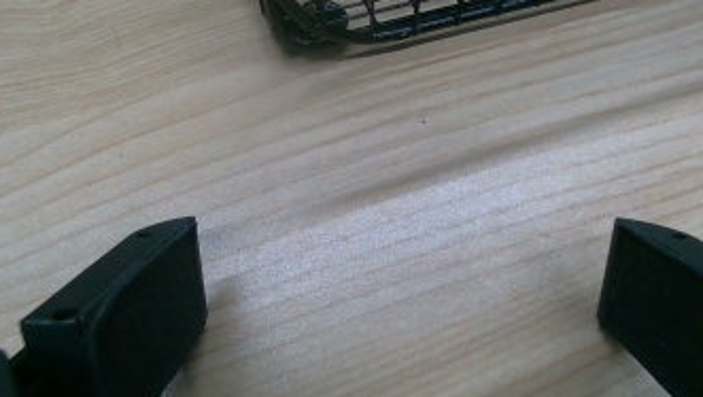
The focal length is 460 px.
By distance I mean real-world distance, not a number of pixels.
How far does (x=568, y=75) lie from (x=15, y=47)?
16.3 centimetres

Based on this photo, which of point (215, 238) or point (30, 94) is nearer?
point (215, 238)

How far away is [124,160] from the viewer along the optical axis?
0.395 feet

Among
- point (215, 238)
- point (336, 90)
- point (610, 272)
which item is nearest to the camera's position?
point (610, 272)

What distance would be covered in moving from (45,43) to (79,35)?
10mm

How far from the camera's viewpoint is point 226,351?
96 mm

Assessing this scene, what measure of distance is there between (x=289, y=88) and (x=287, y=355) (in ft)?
0.241

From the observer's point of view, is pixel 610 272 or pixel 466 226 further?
pixel 466 226

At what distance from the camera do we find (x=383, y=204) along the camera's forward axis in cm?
11.3

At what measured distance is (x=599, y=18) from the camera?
14.4 cm

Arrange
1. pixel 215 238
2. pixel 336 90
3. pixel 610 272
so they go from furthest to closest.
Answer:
1. pixel 336 90
2. pixel 215 238
3. pixel 610 272

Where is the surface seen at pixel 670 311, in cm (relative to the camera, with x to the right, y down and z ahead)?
(4.9, 1.7, 6.9)

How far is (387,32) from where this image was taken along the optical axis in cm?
13.2

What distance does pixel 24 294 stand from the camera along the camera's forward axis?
103 mm

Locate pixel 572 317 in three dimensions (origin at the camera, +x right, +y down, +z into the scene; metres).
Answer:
(0.048, 0.026, 0.099)

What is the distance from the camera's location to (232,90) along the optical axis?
0.131 metres

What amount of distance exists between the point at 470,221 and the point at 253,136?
0.197 feet

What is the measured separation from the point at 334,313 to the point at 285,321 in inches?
0.42

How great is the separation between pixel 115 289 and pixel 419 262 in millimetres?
65

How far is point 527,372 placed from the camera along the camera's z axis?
0.307 ft

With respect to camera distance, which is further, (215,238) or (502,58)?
(502,58)

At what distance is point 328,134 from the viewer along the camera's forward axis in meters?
0.123

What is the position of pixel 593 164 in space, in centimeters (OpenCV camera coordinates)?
(6.2, -0.9, 11.8)
